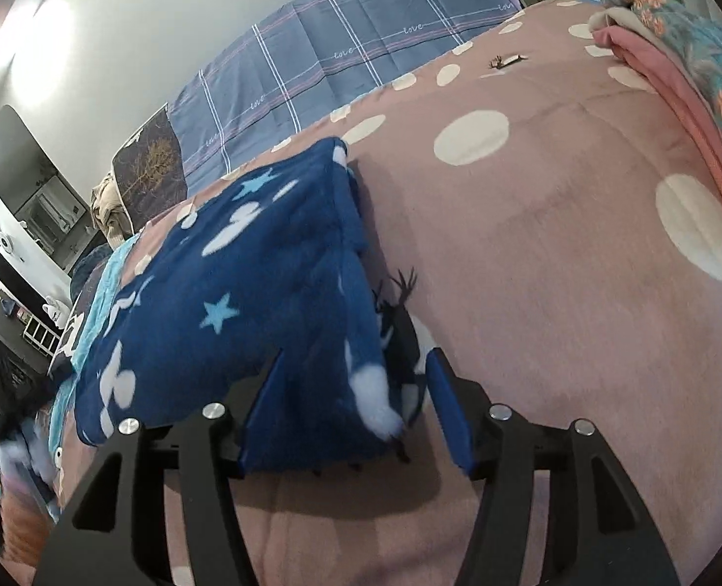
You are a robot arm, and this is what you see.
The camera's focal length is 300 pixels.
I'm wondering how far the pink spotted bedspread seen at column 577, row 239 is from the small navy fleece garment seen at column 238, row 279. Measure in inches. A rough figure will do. 7
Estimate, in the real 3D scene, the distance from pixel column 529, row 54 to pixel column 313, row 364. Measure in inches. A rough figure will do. 23
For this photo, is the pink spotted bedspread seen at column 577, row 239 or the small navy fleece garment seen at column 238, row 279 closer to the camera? pink spotted bedspread
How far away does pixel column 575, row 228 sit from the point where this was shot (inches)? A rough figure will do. 5
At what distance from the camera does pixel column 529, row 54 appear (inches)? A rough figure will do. 14
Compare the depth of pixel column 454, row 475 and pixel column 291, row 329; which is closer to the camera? pixel column 454, row 475
